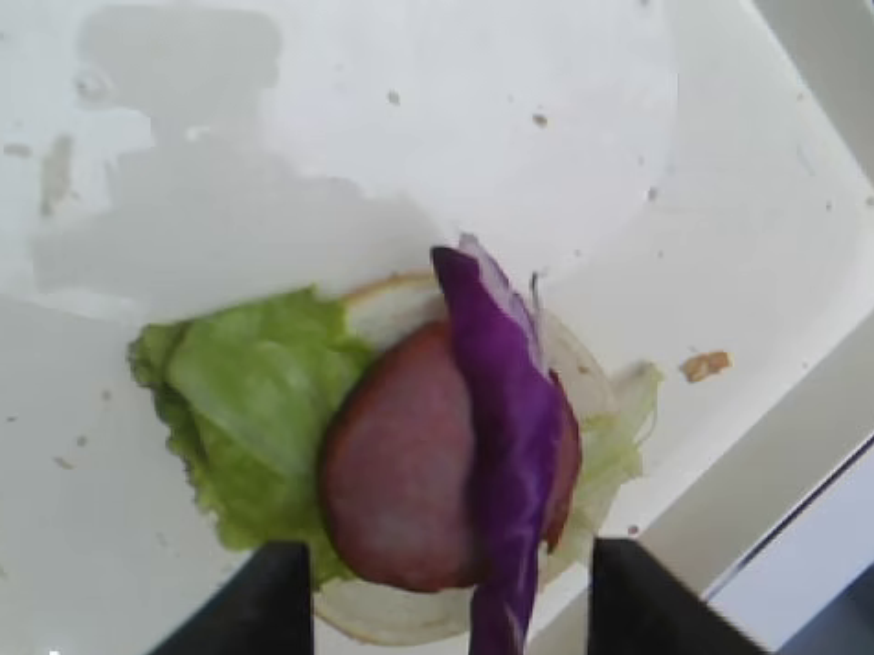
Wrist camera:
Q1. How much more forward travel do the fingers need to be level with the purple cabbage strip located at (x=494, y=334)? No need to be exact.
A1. Around 0.07 m.

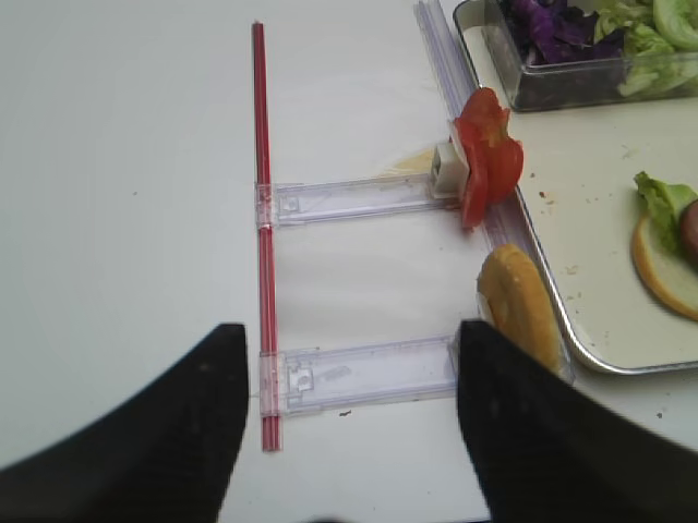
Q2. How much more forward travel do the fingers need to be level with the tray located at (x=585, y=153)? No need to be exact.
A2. Around 0.32 m.

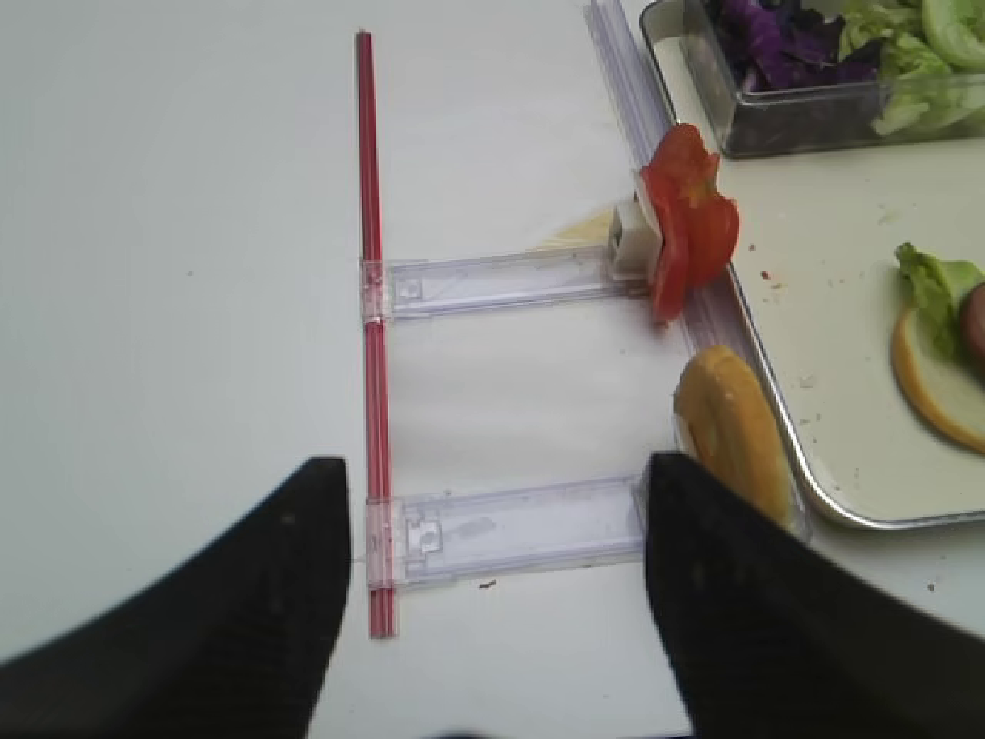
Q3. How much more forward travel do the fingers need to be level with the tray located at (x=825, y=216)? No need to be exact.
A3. Around 0.31 m.

